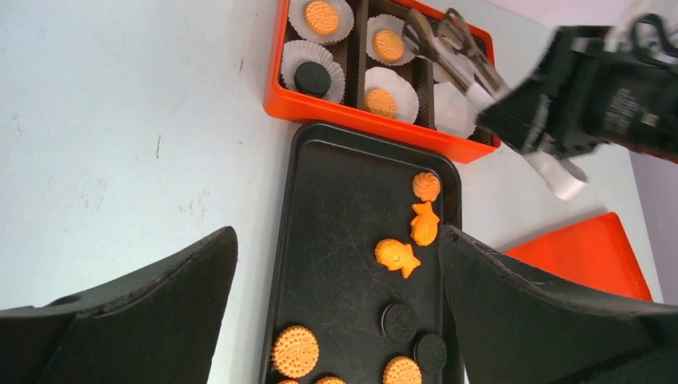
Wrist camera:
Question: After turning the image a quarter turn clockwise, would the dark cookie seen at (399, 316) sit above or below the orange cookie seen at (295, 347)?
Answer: Below

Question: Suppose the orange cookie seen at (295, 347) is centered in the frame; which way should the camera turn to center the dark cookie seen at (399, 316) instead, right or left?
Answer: Right

